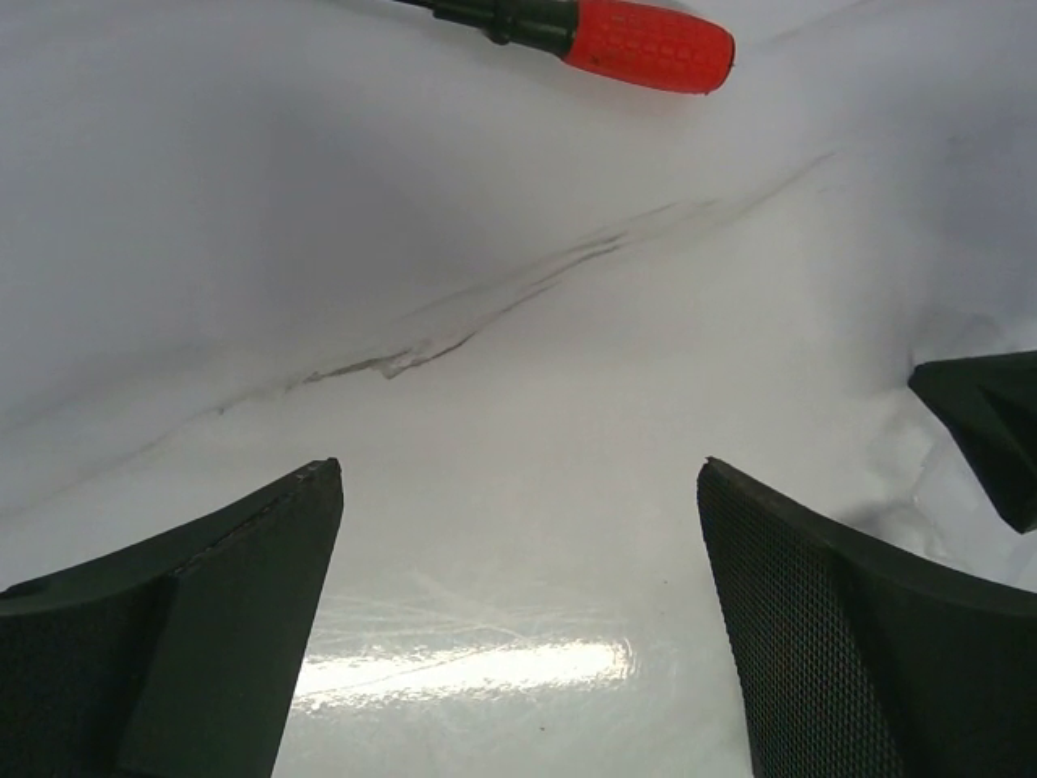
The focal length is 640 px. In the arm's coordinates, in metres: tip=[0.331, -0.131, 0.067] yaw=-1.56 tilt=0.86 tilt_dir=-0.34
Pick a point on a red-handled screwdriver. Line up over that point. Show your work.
Red-handled screwdriver: pixel (639, 44)
Spot straight below the gripper: (431, 433)
Error right in the image ≈ 0.062 m
Error up in the image ≈ 0.121 m
Image right, in the arm's axes = (cos(yaw), sin(yaw)) = (cos(-1.56), sin(-1.56)) = (0.011, -1.000)
Image up, in the arm's axes = (-sin(yaw), cos(yaw)) = (1.000, 0.011)
Move = error right × image right + error up × image up = 0.062 × (0.011, -1.000) + 0.121 × (1.000, 0.011) = (0.122, -0.061) m
Goal = tip + move = (0.331, -0.131) + (0.122, -0.061) = (0.453, -0.192) m
Distance to move = √(0.122² + (-0.061)²) = 0.136 m
Lined up before moving (within 0.02 m)? 0.136 ≥ 0.02, so no
